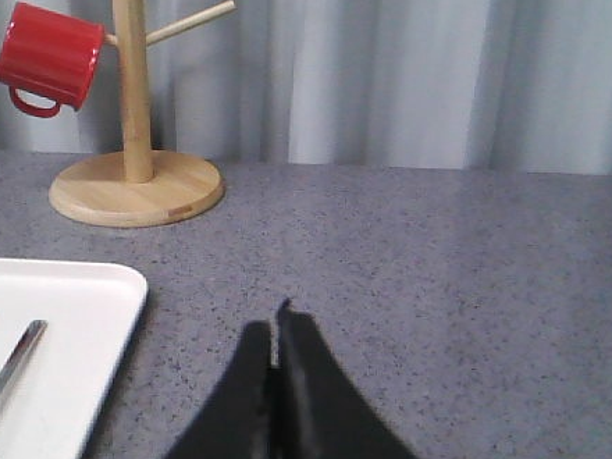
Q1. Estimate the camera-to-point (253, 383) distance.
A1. That's 9.1 centimeters.

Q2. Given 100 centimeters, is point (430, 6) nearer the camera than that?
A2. Yes.

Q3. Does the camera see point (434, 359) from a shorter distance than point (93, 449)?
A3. No.

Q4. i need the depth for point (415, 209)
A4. The depth is 60.3 centimeters.

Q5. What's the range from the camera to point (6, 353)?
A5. About 39.6 centimeters from the camera.

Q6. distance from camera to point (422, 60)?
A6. 65.1 centimeters or so.

